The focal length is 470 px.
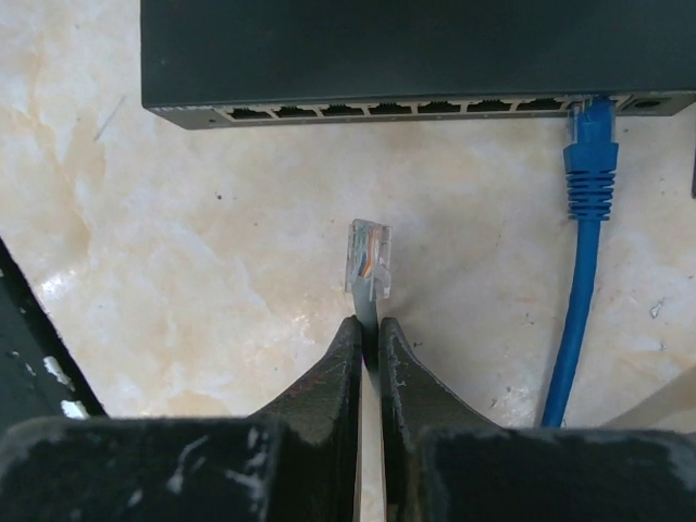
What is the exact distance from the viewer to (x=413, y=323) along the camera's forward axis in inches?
6.00

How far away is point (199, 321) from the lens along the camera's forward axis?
167mm

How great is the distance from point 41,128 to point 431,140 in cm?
13.9

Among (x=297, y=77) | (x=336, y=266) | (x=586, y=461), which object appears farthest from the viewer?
(x=336, y=266)

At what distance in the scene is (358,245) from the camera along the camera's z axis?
0.459ft

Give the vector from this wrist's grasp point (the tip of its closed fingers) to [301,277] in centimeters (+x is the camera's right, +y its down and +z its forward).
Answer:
(-2.4, -1.6, 1.1)

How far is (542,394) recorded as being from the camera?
0.145 metres

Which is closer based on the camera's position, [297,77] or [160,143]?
[297,77]

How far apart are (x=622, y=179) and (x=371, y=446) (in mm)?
118

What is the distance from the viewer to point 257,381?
163 mm

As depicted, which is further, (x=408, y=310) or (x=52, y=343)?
(x=52, y=343)

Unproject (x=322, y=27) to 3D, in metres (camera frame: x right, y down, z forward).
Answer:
(-0.007, -0.065, 0.132)

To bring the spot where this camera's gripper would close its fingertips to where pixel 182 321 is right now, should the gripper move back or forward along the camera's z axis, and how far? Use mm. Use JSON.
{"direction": "forward", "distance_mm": 19}

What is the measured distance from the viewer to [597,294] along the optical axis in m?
0.141

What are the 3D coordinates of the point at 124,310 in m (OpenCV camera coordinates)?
(-0.078, 0.017, 0.172)

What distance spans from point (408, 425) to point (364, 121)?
0.360 ft

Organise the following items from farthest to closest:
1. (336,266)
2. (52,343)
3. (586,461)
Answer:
(52,343) → (336,266) → (586,461)

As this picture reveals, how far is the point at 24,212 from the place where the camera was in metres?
0.179

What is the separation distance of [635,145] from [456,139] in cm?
5.6

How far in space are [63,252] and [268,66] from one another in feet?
0.339

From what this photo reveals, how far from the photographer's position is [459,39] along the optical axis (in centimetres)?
12.4

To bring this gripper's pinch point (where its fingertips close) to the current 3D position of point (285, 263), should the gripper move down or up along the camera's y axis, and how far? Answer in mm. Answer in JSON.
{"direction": "up", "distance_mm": 21}

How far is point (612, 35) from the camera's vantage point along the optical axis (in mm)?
117

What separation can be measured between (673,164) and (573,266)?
44 millimetres

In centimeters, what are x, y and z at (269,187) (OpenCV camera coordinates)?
(-2.6, -2.5, 16.1)

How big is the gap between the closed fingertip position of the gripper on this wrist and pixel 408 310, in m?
0.013
